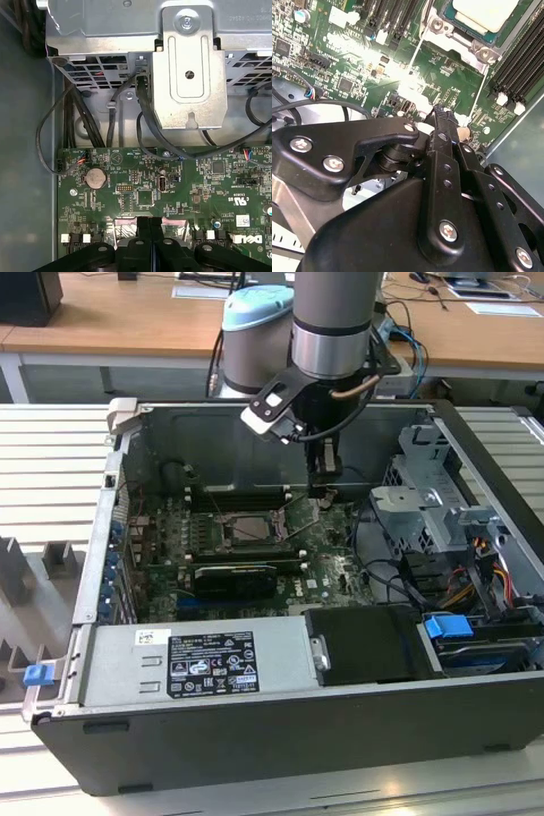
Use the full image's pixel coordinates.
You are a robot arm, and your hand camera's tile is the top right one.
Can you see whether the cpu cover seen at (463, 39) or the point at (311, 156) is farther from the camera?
The cpu cover seen at (463, 39)
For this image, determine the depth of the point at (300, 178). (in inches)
2.7 inches
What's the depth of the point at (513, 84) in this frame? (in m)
0.198 meters
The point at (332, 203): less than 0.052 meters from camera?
No
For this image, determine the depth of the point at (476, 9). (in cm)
16.2 centimeters
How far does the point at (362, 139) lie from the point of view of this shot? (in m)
0.089 meters
